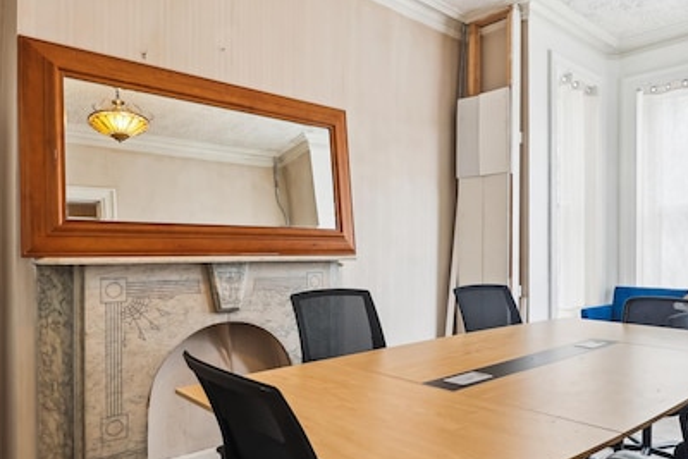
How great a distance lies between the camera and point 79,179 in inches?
98.3

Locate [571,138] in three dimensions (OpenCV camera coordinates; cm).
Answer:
(218, -86, 477)

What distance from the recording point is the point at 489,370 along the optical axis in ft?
6.26

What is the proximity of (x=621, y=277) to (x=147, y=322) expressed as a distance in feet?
14.9

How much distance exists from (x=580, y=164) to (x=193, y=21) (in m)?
3.66

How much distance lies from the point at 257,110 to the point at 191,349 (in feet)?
4.58

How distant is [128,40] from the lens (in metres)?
2.71

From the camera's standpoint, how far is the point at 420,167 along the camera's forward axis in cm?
416

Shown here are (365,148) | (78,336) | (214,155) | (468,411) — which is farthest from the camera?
(365,148)

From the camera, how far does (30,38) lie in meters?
2.42

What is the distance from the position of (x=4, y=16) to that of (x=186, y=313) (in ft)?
5.35

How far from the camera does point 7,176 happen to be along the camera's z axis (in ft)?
8.39

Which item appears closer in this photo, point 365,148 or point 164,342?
point 164,342

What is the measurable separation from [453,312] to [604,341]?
1.86m

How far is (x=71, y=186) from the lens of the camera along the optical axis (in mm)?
2467

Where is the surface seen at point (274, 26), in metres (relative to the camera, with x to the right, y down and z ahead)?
(-0.40, -1.21, 3.24)

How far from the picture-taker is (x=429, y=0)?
4.18m

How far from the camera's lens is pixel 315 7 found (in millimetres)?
3453

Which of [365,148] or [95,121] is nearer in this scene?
[95,121]

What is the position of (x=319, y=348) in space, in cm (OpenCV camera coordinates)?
(-10, 53, 231)

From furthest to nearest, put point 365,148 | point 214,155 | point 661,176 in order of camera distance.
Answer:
1. point 661,176
2. point 365,148
3. point 214,155

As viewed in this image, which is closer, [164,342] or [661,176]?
[164,342]

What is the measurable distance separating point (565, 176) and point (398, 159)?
5.85 feet
